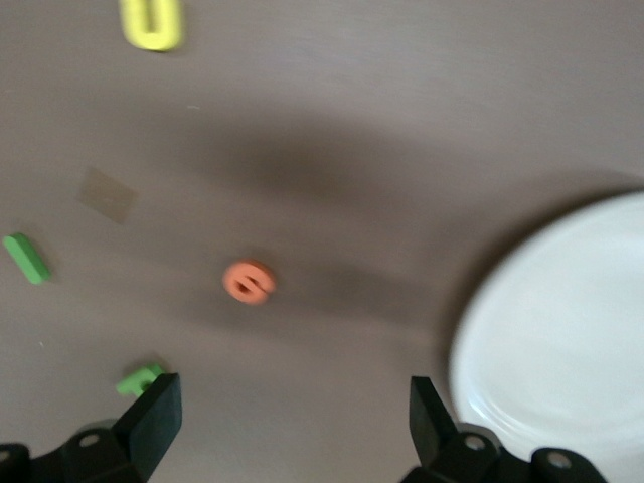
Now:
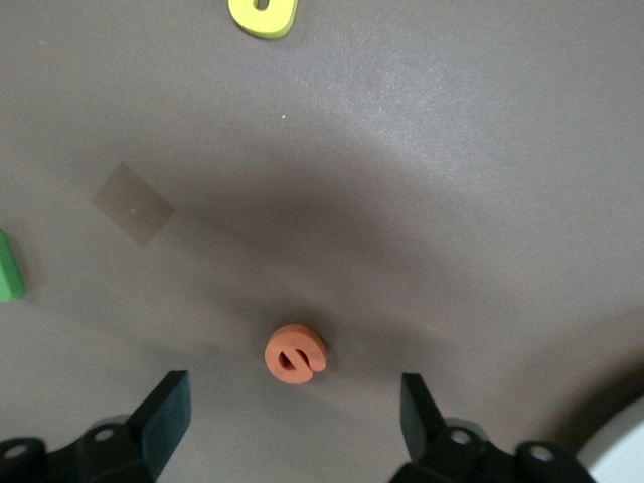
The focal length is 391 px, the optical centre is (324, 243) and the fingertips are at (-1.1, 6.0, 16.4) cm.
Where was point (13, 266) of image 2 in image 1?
[36, 257]
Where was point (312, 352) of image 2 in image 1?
[261, 278]
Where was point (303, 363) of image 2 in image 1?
[257, 288]
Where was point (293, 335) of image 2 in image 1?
[245, 268]
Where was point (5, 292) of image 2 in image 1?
[36, 276]
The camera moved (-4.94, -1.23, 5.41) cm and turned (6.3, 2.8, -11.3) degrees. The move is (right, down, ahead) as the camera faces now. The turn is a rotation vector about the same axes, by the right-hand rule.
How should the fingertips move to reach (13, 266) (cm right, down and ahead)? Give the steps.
In image 1: (36, 257)
Lens distortion: small
With the camera's turn undone = (36, 257) rotated by (-6.3, -2.8, 11.3) degrees = (4, 240)
Disparity in y = 240 - 266 = -26 px
Pixels from centre = 240 - 243 = -3 px
Depth = (focal length × move down - pixels from centre × move ahead) / disparity = (391 × (-1.23) - (-3) × 5.41) / (-26) = (-480.93 - (-16.23)) / (-26) = -464.7 / (-26) = 17.9 cm
Right of the camera ≈ -14.4 cm
Down from the camera ≈ 1.1 cm
Offset = (right, down, depth) - fingertips = (-14.4, 1.1, 17.9) - (-1.1, 6.0, 16.4) = (-13.3, -4.9, 1.5) cm
Is that point where the fingertips would close? no
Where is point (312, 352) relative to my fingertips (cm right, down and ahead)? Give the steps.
In image 1: (261, 278)
Lens distortion: small
With the camera's turn undone = (261, 278) rotated by (-6.3, -2.8, 11.3) degrees = (230, 307)
Disparity in x = 230 - 312 = -82 px
Pixels from centre = 230 - 324 = -94 px
Depth = (focal length × move right - pixels from centre × move ahead) / disparity = (391 × (-4.94) - (-94) × 5.41) / (-82) = (-1931.54 - (-508.54)) / (-82) = -1423 / (-82) = 17.4 cm
Right of the camera = (x - centre x) × depth / focal length = (312 - 324) × 17.4 / 391 = -0.5 cm
Down from the camera = (y - centre y) × depth / focal length = (352 - 243) × 17.4 / 391 = 4.9 cm
Offset = (right, down, depth) - fingertips = (-0.5, 4.9, 17.4) - (-1.1, 6.0, 16.4) = (0.6, -1.1, 1.0) cm
Is that point where the fingertips would close? maybe
